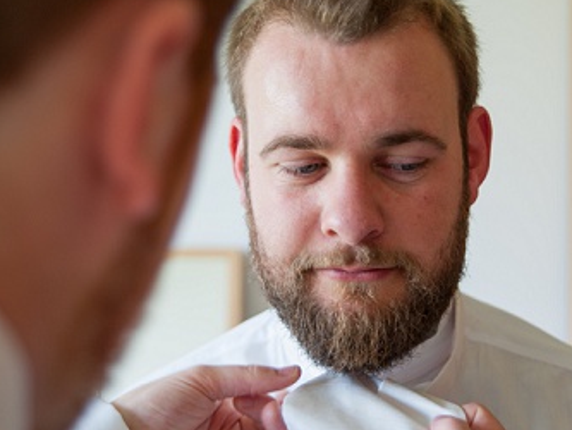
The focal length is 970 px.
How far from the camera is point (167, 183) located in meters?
0.36

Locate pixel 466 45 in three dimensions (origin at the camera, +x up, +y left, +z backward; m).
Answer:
(0.11, -0.12, -0.62)

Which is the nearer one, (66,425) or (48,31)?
(48,31)

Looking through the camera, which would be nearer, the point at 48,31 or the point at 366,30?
the point at 48,31

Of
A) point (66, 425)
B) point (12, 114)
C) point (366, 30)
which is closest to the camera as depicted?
point (12, 114)

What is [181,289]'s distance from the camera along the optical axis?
2.06 feet

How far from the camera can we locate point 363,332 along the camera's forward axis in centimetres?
59

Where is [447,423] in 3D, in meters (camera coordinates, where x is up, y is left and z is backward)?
(-0.12, -0.09, -0.56)

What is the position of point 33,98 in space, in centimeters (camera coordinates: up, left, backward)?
(4, 9, -33)

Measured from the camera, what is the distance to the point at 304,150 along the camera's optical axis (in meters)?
0.56

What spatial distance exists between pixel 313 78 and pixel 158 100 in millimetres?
222

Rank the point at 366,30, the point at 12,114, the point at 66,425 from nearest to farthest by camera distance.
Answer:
the point at 12,114, the point at 66,425, the point at 366,30

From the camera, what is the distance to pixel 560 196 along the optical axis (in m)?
0.75

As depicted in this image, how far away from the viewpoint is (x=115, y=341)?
0.38 meters

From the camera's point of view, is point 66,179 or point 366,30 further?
point 366,30

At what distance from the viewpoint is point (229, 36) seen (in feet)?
1.72

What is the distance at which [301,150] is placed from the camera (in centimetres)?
56

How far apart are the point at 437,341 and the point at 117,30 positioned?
14.2 inches

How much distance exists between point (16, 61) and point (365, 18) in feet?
0.89

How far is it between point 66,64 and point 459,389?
0.39 m

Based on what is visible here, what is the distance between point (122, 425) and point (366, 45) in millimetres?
264

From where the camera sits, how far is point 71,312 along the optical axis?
352 mm

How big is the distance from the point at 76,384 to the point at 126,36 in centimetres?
14
